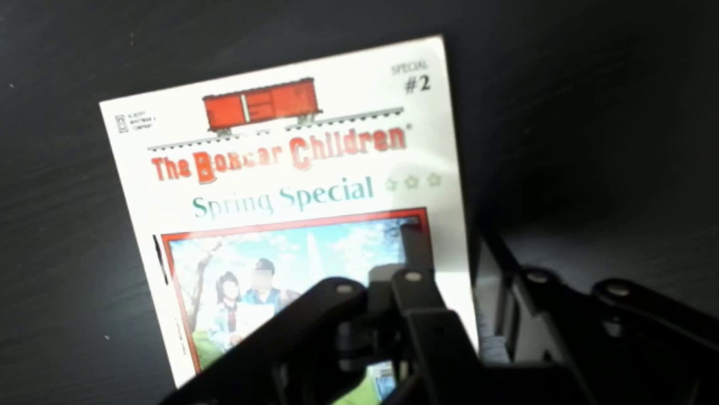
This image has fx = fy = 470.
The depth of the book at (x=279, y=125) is seven inches.
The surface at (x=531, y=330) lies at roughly four inches from the camera.
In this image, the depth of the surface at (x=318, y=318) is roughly four inches.
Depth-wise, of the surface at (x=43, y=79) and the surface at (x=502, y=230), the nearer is the surface at (x=502, y=230).
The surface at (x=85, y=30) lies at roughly eight inches from the camera.
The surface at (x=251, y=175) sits seven inches from the camera.
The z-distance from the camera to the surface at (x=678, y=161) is six inches.
